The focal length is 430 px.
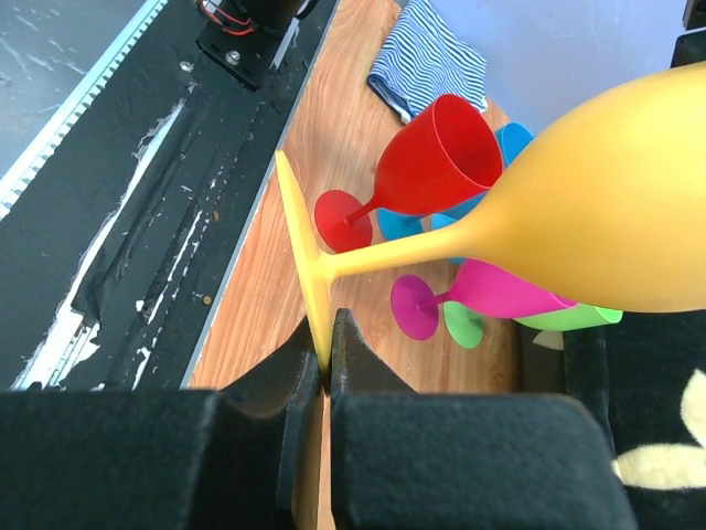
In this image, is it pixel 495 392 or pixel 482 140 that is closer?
pixel 482 140

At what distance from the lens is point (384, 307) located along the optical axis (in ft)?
1.481

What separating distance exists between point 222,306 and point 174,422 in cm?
32.2

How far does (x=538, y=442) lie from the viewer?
0.031m

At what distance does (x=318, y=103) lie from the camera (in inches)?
19.21

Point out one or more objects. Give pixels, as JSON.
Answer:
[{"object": "red glass", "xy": [430, 160]}, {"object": "pink glass", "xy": [485, 294]}]

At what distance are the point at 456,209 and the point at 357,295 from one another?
0.130 meters

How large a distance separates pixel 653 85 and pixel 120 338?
0.311m

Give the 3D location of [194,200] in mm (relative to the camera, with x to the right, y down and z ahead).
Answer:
(-128, -51, 355)

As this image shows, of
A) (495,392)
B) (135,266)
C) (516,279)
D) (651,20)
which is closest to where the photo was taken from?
(135,266)

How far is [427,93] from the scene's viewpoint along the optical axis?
0.616 m

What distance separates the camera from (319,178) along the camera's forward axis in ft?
1.483

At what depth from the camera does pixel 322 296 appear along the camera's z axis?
111 mm

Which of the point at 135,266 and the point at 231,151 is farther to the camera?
the point at 231,151

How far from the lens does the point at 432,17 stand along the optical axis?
2.306 ft

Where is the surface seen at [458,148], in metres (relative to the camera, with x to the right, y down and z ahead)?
(0.095, -0.099, 0.374)

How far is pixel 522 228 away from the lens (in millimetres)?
123

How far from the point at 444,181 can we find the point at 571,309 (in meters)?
0.187
